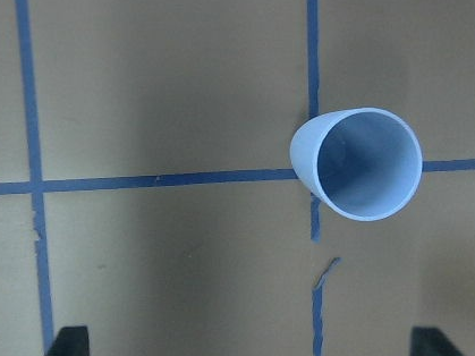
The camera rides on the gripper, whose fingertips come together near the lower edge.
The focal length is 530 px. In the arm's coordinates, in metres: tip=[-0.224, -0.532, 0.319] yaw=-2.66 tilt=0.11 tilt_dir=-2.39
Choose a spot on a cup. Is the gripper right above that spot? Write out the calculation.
Cup: pixel (356, 157)
Spot straight below the gripper: (184, 186)
Error right in the picture ≈ 0.156 m
Error up in the picture ≈ 0.022 m
Picture right, in the arm's axes = (cos(yaw), sin(yaw)) = (cos(-2.66), sin(-2.66)) = (-0.886, -0.463)
Picture up, in the arm's axes = (-sin(yaw), cos(yaw)) = (0.463, -0.886)
Move = error right × picture right + error up × picture up = 0.156 × (-0.886, -0.463) + 0.022 × (0.463, -0.886) = (-0.128, -0.092) m
New position = tip + move = (-0.224, -0.532) + (-0.128, -0.092) = (-0.352, -0.624) m
Distance to move = √((-0.128)² + (-0.092)²) = 0.158 m
Lined up (within 0.02 m)? 0.158 ≥ 0.02, so no
